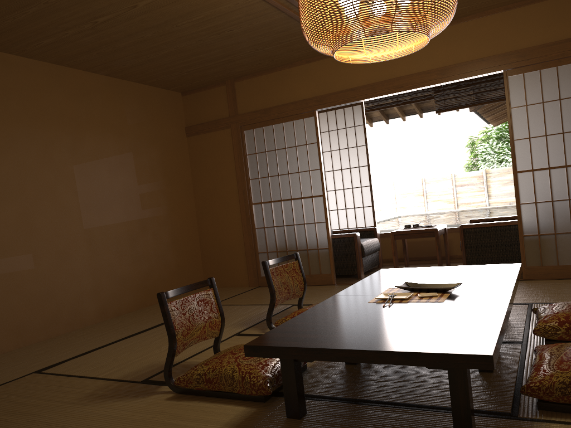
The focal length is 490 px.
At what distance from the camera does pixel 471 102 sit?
248 inches

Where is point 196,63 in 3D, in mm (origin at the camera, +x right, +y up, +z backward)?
(-924, 1660, -5107)

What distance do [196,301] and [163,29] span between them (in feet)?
8.01

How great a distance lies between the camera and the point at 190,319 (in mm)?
2809

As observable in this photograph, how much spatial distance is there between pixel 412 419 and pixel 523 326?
1.49 meters

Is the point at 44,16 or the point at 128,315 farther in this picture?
the point at 128,315

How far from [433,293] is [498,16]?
3110 mm

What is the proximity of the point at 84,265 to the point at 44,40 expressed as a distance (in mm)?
2033

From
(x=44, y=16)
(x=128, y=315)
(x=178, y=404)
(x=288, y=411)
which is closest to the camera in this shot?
(x=288, y=411)

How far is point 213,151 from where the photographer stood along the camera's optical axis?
6.10 metres

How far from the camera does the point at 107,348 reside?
12.4ft

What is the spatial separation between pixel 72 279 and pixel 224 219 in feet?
6.61

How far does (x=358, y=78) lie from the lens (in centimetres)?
516

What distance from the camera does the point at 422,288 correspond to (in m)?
2.77

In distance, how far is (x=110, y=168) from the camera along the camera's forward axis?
16.9 ft

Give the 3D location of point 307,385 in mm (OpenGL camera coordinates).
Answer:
(113, -831, -2543)

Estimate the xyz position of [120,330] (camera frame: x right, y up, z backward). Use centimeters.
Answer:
(-147, -94, -439)

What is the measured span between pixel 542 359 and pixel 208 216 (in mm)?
4624

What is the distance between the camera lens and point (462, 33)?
465 centimetres

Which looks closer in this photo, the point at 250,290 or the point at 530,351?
the point at 530,351

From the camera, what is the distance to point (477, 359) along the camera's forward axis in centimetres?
167

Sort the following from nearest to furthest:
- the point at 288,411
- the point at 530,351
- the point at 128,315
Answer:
the point at 288,411, the point at 530,351, the point at 128,315

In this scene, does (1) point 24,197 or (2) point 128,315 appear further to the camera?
(2) point 128,315
